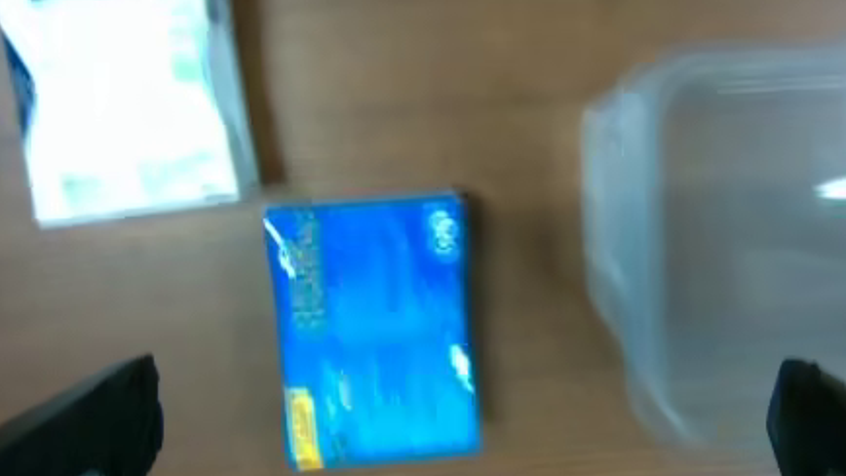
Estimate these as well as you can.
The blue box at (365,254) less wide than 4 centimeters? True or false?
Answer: false
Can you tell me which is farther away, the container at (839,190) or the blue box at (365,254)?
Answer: the container
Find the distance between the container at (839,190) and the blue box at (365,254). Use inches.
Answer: 9.1 inches
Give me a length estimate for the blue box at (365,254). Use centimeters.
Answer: 11.3 centimeters
